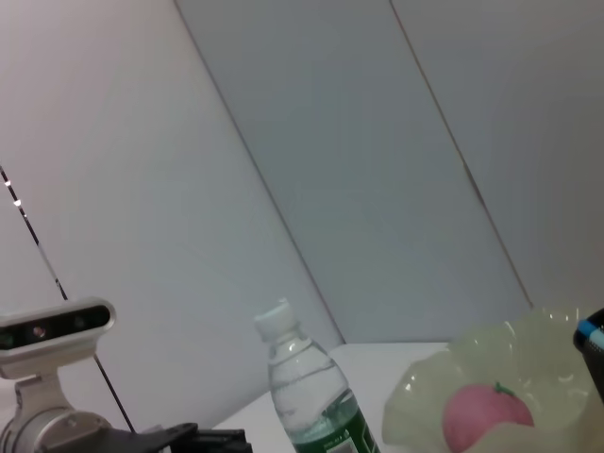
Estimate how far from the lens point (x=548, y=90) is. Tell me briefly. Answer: It's about 50.1 cm away.
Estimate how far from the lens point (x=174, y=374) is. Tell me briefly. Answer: It's about 86.2 cm away.
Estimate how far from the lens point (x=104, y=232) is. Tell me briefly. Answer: It's about 84.9 cm away.
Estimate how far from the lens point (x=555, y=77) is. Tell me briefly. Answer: It's about 49.3 cm away.
